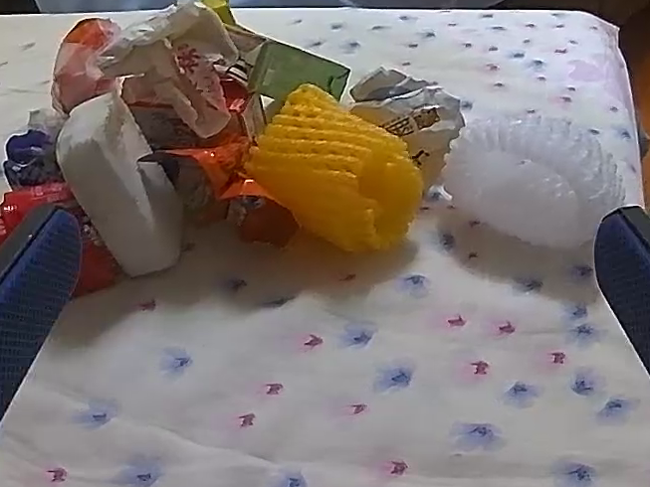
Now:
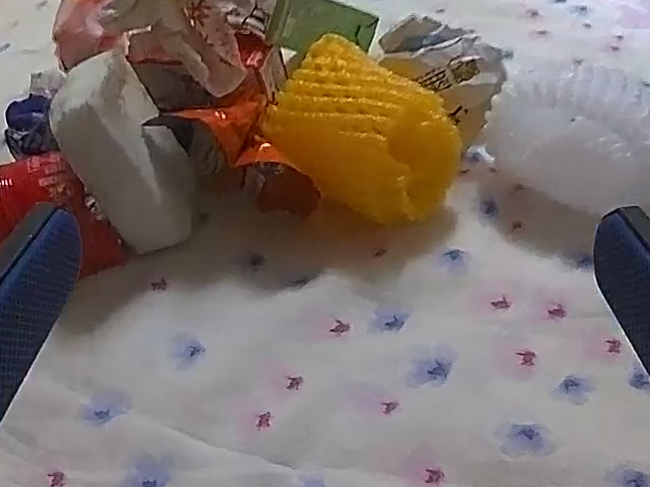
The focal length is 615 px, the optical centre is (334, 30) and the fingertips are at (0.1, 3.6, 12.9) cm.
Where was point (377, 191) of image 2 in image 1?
[348, 223]
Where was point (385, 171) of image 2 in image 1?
[355, 206]
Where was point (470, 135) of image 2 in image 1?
[430, 176]
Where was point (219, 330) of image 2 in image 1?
[204, 344]
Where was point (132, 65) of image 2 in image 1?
[128, 106]
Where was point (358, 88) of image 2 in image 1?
[331, 133]
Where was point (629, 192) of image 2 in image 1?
[571, 226]
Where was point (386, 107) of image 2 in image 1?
[356, 149]
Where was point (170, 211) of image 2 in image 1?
[161, 238]
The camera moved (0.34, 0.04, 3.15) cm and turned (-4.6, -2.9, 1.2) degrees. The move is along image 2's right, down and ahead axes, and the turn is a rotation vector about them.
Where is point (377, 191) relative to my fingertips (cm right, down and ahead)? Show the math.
Same point in image 1: (348, 223)
Lens distortion: too large to triangulate
Depth by eye ≈ 21.9 cm
Right of the camera ≈ 1.6 cm
Down from the camera ≈ 5.9 cm
From the fingertips = (right, down, depth) − fingertips = (1.6, 5.9, 21.9) − (0.1, 3.6, 12.9) = (1.5, 2.3, 9.0) cm
Would the fingertips close on that exact spot? no
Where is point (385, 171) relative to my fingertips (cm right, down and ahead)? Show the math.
Same point in image 1: (355, 206)
Lens distortion: too large to triangulate
Depth by eye ≈ 21.8 cm
Right of the camera = (x − centre x) × depth / focal length = (385 − 334) × 21.8 / 615 = 1.8 cm
Down from the camera = (y − centre y) × depth / focal length = (171 − 30) × 21.8 / 615 = 5.0 cm
From the fingertips = (right, down, depth) − fingertips = (1.8, 5.0, 21.8) − (0.1, 3.6, 12.9) = (1.7, 1.4, 8.9) cm
Would the fingertips close on that exact spot? no
